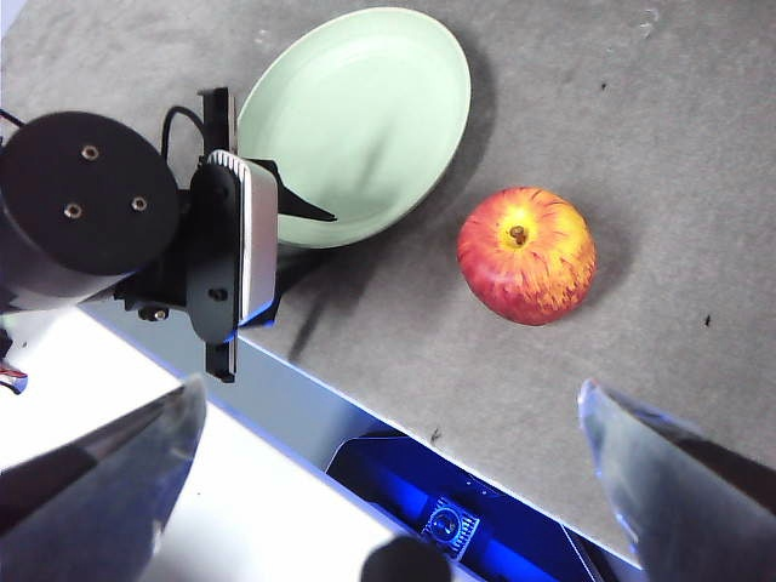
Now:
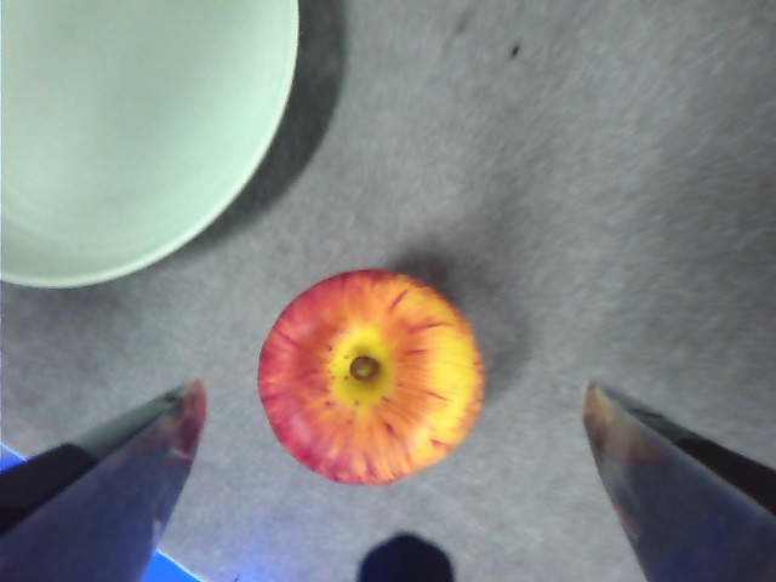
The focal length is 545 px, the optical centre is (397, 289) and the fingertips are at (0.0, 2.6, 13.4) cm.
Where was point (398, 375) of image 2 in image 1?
[538, 229]
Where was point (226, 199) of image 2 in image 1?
[429, 185]
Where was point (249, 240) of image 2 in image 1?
[439, 220]
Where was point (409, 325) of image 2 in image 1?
[543, 203]
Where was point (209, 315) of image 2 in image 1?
[414, 266]
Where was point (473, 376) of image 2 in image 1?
[585, 232]
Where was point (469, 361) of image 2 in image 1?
[582, 223]
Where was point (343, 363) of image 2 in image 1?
[506, 230]
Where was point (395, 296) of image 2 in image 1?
[534, 192]
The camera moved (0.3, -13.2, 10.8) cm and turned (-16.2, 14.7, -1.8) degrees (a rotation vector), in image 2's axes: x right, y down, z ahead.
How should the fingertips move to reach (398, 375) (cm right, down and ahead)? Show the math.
Same point in image 1: (538, 229)
Lens distortion: small
Corrected for the turn = (538, 229) rotated by (16.2, -14.7, 1.8) degrees = (404, 70)
Shift in y = 70 - 375 = -305 px
Pixels from centre = 70 - 289 = -219 px
Depth = (focal length * move down - pixels from centre * move ahead) / shift = (545 * (-13.2) - (-219) * 10.8) / (-305) = (-7194 - (-2365.2)) / (-305) = -4828.8 / (-305) = 15.8 cm
Right of the camera = (x - centre x) * depth / focal length = (398 - 397) * 15.8 / 545 = 0.0 cm
Down from the camera = (y - centre y) * depth / focal length = (375 - 289) * 15.8 / 545 = 2.5 cm
Offset = (right, down, depth) - fingertips = (0.0, 2.5, 15.8) - (0.0, 2.6, 13.4) = (0.0, -0.1, 2.4) cm
Would the fingertips close on that exact spot? no
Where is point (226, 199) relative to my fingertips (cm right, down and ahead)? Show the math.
Same point in image 1: (429, 185)
Lens distortion: small
Corrected for the turn = (429, 185) rotated by (16.2, -14.7, 1.8) degrees = (289, 6)
Shift in y = 6 - 199 = -193 px
Pixels from centre = 6 - 289 = -283 px
Depth = (focal length * move down - pixels from centre * move ahead) / shift = (545 * (-13.2) - (-283) * 10.8) / (-193) = (-7194 - (-3056.4)) / (-193) = -4137.6 / (-193) = 21.4 cm
Right of the camera = (x - centre x) * depth / focal length = (226 - 397) * 21.4 / 545 = -6.7 cm
Down from the camera = (y - centre y) * depth / focal length = (199 - 289) * 21.4 / 545 = -3.5 cm
Offset = (right, down, depth) - fingertips = (-6.7, -3.5, 21.4) - (0.0, 2.6, 13.4) = (-6.7, -6.1, 8.0) cm
Would the fingertips close on that exact spot? no
